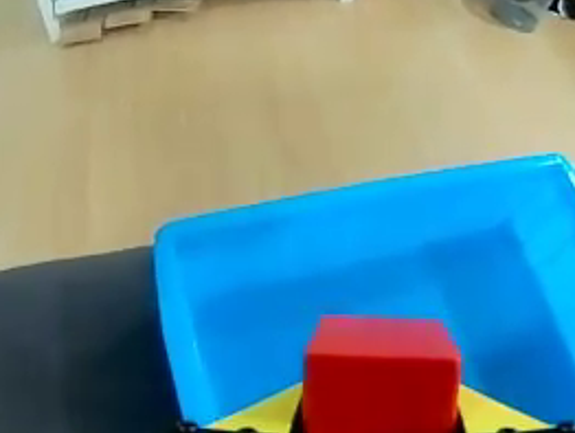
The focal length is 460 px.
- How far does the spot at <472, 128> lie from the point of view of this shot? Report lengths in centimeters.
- Depth: 131.9 cm.
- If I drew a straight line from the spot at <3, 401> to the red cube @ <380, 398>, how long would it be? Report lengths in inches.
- Approximately 9.5 in.
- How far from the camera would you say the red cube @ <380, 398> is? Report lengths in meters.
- Approximately 0.091 m.
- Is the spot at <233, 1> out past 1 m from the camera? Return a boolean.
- true
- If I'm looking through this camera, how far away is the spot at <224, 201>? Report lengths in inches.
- Looks like 45.8 in.
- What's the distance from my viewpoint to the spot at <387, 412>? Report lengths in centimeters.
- Around 9.2 cm.
